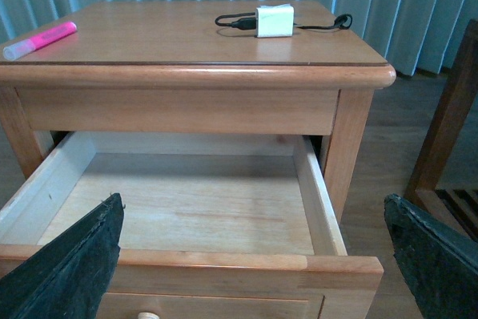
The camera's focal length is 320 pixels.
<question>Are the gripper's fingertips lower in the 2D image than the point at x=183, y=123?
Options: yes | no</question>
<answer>yes</answer>
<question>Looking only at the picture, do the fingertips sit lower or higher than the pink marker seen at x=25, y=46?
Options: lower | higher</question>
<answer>lower</answer>
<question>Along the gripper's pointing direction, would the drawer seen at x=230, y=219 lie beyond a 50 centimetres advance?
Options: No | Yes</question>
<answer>No</answer>
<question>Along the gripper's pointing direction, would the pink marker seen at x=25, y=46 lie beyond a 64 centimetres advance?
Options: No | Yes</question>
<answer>No</answer>
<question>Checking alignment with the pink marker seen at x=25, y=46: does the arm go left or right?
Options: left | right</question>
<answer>left</answer>
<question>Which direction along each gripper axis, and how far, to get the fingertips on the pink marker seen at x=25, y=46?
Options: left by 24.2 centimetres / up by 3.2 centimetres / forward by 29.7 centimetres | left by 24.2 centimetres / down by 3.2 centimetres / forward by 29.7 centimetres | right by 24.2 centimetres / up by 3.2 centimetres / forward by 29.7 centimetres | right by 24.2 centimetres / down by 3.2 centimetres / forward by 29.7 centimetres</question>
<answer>left by 24.2 centimetres / down by 3.2 centimetres / forward by 29.7 centimetres</answer>
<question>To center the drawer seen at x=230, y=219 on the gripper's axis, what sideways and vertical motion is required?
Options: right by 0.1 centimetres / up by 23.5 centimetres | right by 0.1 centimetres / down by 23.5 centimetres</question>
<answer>right by 0.1 centimetres / down by 23.5 centimetres</answer>
